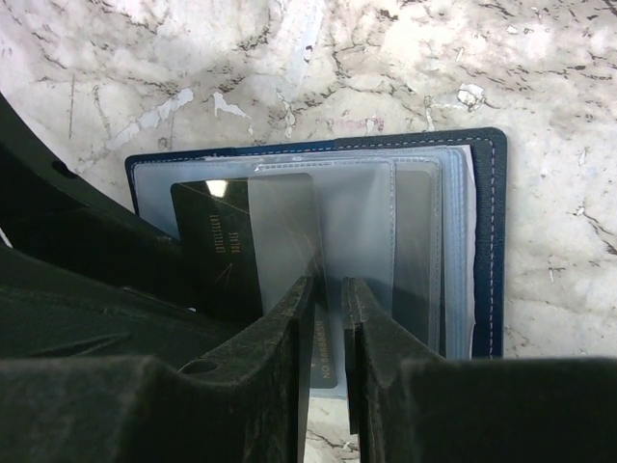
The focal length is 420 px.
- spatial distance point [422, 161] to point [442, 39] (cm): 3.9
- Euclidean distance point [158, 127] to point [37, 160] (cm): 5.7
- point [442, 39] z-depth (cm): 12.9
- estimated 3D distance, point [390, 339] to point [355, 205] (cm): 6.4
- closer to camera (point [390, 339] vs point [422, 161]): point [390, 339]
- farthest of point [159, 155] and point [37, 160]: point [159, 155]
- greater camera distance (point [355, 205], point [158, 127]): point [158, 127]
